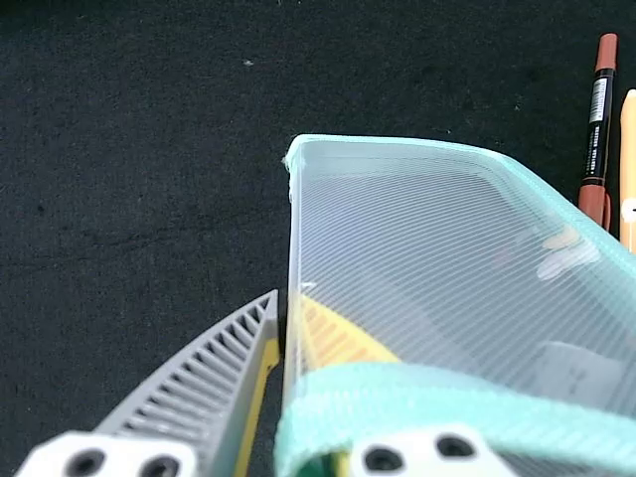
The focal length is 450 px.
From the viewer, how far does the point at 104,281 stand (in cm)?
28.6

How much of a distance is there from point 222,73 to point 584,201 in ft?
0.803

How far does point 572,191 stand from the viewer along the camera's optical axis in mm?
260

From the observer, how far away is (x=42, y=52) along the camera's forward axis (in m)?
0.354

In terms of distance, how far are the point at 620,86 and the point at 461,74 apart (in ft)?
0.308

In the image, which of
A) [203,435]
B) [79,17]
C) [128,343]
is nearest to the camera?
[203,435]

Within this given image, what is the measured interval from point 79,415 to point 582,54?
1.235ft

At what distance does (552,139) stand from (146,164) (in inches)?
10.16

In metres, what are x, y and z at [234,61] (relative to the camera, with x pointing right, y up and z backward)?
(-0.052, 0.122, -0.323)

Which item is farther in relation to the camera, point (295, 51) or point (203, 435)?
point (295, 51)

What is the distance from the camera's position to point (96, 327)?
278mm

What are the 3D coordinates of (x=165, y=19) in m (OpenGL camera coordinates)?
(-0.108, 0.162, -0.344)

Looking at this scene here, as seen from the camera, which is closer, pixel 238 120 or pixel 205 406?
pixel 205 406

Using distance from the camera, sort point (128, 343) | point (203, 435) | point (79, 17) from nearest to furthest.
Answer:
point (203, 435), point (128, 343), point (79, 17)

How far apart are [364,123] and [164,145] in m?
0.136

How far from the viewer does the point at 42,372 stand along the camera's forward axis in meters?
0.274

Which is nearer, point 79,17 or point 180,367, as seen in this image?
point 180,367

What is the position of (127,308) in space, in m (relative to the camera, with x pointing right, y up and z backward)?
(-0.110, -0.047, -0.278)

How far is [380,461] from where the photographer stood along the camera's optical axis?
7.2cm

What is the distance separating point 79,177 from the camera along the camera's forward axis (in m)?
0.313

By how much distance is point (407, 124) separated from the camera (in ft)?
0.944

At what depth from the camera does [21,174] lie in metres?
0.322

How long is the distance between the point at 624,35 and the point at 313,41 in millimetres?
200
